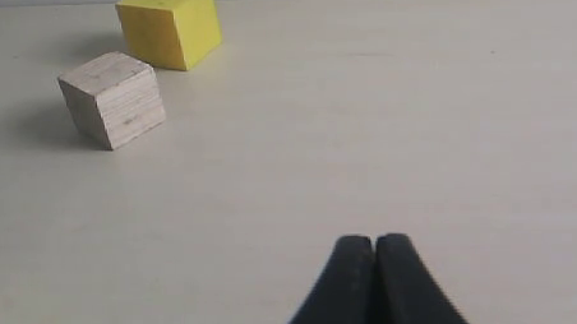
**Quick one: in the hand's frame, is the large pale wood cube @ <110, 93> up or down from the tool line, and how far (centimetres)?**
8 down

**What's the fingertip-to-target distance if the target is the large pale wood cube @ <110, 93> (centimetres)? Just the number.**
39

